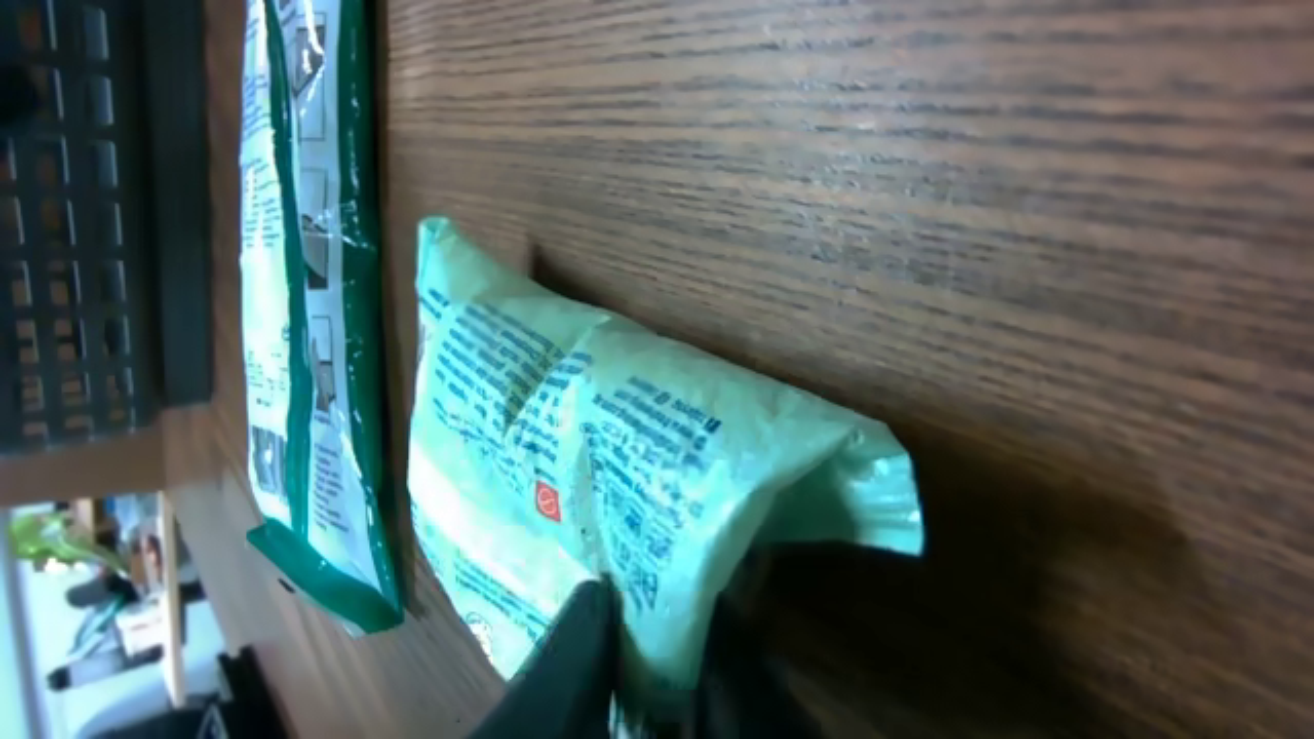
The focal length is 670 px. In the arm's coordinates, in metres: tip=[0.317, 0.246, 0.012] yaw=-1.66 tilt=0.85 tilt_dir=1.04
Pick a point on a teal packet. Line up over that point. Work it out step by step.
Teal packet: pixel (623, 460)
Going straight down, the gripper lands at: (752, 567)
Error right in the image ≈ 0.002 m
Error up in the image ≈ 0.024 m
Image right, in the arm's axes = (cos(yaw), sin(yaw)) = (cos(-1.66), sin(-1.66)) = (-0.089, -0.996)
Image up, in the arm's axes = (-sin(yaw), cos(yaw)) = (0.996, -0.089)
Move = error right × image right + error up × image up = 0.002 × (-0.089, -0.996) + 0.024 × (0.996, -0.089) = (0.024, -0.004) m
New position = tip + move = (0.317, 0.246) + (0.024, -0.004) = (0.341, 0.242) m
Length of the move = √(0.024² + (-0.004)²) = 0.024 m
Lined up before the move (within 0.02 m)? 0.024 ≥ 0.02, so no
